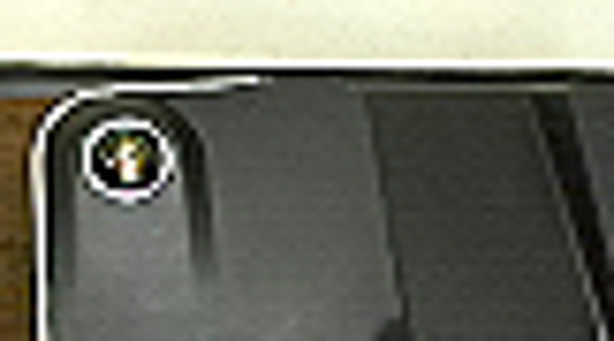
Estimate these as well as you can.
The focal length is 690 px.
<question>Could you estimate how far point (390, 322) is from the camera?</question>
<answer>47 cm</answer>
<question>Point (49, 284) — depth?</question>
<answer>44 cm</answer>
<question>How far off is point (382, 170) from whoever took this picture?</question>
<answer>55 cm</answer>
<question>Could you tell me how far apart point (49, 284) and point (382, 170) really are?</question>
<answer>25 cm</answer>
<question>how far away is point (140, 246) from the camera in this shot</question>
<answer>46 cm</answer>
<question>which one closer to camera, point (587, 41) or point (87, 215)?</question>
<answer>point (87, 215)</answer>
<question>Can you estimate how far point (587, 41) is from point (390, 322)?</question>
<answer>65 cm</answer>
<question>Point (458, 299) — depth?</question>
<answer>52 cm</answer>
